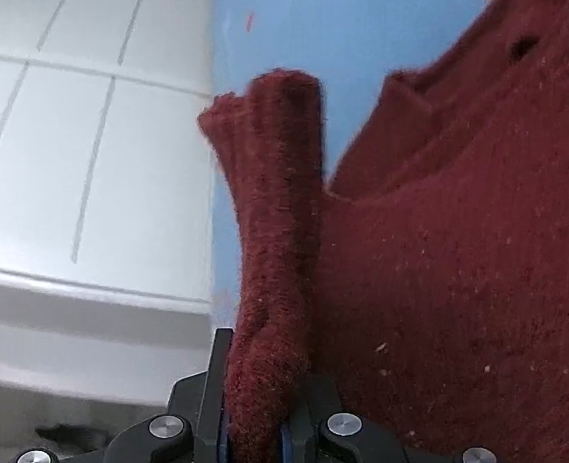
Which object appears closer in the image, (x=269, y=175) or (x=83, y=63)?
(x=269, y=175)

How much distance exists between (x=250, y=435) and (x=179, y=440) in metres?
0.014

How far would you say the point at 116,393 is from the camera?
1.481 metres

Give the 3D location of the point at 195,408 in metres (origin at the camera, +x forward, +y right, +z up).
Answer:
(0.087, -0.019, -0.038)

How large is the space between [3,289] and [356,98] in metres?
1.011

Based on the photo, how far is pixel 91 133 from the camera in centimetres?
112.5

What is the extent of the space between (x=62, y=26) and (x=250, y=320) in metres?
1.539

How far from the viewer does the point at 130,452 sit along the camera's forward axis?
69mm

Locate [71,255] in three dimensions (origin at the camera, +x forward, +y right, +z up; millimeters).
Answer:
(976, -519, -60)

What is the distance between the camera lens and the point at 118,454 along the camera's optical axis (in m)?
0.068

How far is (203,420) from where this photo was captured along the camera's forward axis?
82 millimetres

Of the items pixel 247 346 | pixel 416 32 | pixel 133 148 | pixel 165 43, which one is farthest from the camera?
pixel 165 43

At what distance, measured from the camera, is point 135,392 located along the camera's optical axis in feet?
4.950

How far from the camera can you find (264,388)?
0.083 meters

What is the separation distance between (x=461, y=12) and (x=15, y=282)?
1.048m

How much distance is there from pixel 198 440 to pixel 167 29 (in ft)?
5.251

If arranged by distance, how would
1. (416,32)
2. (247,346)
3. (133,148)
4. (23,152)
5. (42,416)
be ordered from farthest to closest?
(42,416)
(133,148)
(23,152)
(416,32)
(247,346)

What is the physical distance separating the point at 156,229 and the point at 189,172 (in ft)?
0.681

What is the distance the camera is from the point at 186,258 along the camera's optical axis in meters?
1.113

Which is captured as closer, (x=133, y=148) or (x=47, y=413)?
(x=133, y=148)

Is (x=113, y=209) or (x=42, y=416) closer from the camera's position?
(x=113, y=209)

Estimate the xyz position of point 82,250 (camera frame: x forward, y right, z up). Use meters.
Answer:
(0.993, -0.498, -0.048)

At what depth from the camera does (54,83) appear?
112.9 centimetres
